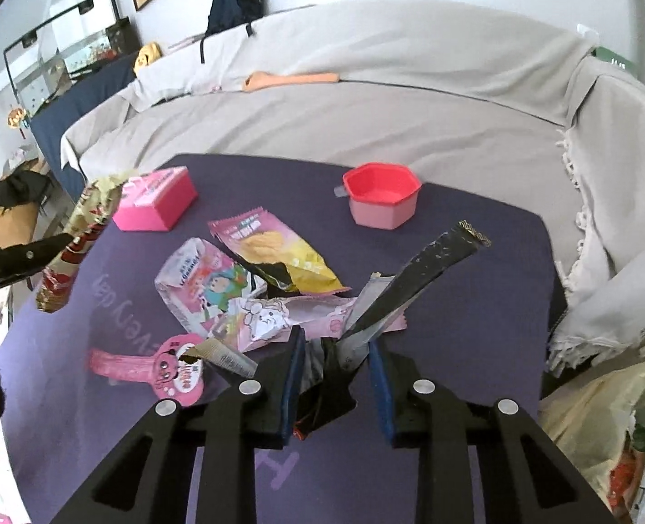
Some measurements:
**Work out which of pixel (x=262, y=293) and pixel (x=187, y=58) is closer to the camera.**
Pixel (x=262, y=293)

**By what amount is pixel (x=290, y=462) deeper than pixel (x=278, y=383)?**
4.2cm

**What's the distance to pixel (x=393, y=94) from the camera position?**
57.3cm

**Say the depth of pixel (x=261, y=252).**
22.8cm

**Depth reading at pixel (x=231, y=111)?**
70.1cm

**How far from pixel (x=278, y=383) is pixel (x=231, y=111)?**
81.9cm

